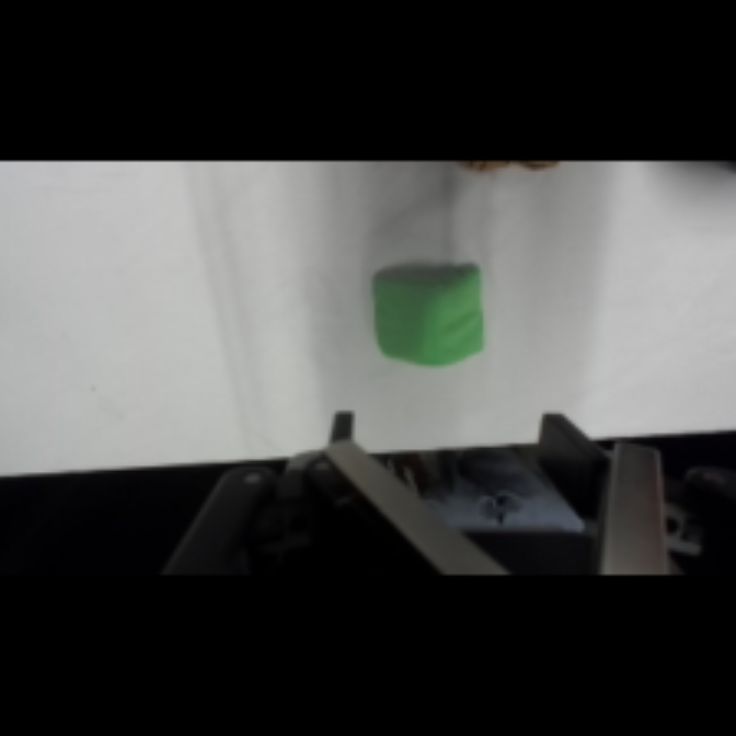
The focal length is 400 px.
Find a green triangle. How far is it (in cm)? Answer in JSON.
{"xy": [428, 313], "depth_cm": 33.8}
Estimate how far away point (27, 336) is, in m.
0.391
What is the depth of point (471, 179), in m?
0.340
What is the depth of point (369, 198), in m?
0.346
